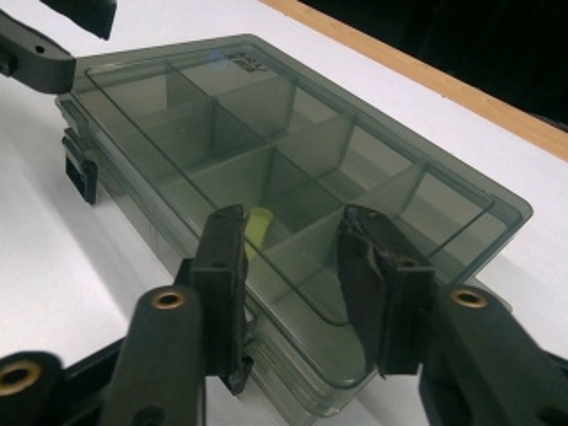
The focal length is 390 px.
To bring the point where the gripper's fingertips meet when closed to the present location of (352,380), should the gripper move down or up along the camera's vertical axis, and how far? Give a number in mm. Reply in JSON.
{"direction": "down", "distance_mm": 30}

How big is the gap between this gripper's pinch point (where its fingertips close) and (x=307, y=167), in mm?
110

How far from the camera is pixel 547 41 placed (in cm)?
165.6

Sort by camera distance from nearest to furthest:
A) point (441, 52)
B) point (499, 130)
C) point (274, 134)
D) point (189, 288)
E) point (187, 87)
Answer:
point (189, 288), point (187, 87), point (274, 134), point (499, 130), point (441, 52)

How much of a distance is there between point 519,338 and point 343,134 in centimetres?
17.0

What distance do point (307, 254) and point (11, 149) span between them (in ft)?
0.608

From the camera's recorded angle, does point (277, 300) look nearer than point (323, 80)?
Yes

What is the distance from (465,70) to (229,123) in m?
2.020

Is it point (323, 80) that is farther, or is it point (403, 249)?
point (323, 80)

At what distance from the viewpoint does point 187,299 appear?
6.8 centimetres

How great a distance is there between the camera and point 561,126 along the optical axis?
1.762 m

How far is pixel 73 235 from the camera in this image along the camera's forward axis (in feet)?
0.580

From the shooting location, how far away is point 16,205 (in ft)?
0.601

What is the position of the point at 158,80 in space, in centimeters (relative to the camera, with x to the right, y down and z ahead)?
(-7.2, -7.6, 21.8)

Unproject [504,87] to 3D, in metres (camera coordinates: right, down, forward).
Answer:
(1.014, -0.576, 1.832)

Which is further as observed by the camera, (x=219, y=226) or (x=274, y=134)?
(x=274, y=134)

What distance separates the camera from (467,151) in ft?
0.931

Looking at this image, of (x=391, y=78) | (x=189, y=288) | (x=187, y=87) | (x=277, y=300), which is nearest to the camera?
(x=189, y=288)

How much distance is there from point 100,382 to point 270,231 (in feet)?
0.454

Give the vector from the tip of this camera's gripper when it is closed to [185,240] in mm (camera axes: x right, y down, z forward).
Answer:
(-33, 0, 8)

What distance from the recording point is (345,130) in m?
0.218

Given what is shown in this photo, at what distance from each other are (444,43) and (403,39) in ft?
0.797

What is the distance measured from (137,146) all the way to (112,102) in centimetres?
3.5

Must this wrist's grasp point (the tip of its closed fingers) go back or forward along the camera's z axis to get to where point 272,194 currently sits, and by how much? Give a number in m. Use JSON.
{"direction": "forward", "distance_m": 0.085}

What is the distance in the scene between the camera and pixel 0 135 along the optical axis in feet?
0.712

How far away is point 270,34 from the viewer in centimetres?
38.5

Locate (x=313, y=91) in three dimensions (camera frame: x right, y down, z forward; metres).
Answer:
(0.017, -0.073, 0.234)
